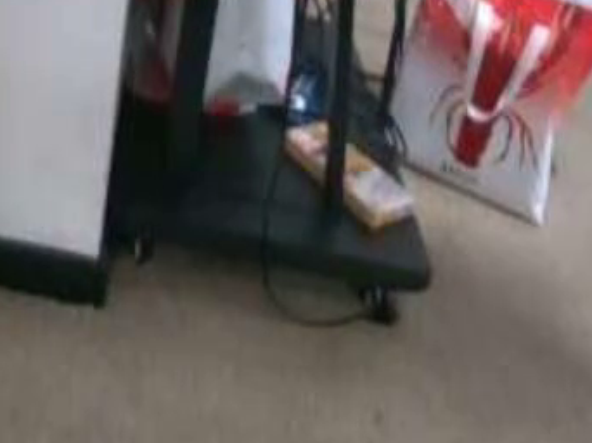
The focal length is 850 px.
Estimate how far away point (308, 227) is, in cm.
104.8
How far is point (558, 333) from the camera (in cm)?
114.8
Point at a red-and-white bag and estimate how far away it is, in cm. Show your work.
Location: (509, 35)
Edges: (408, 38), (573, 101)
Span in the image = √((573 - 408)² + (101 - 38)²) = 177 px
Real span ≈ 25.9 cm
Depth = focal length × real span / span in the image = 850 × 25.9 / 177 = 124.4 cm
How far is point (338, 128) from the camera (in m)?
1.033
